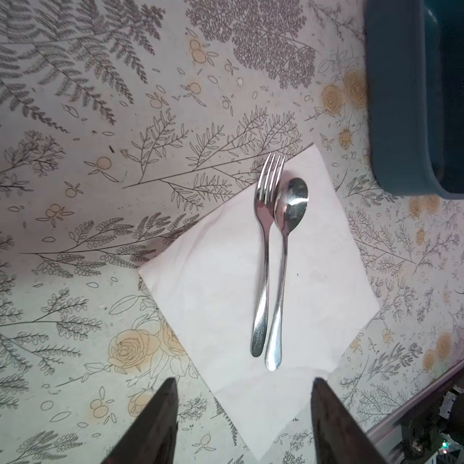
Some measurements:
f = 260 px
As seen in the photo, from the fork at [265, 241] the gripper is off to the left.
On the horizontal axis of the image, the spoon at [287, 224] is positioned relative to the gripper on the right.
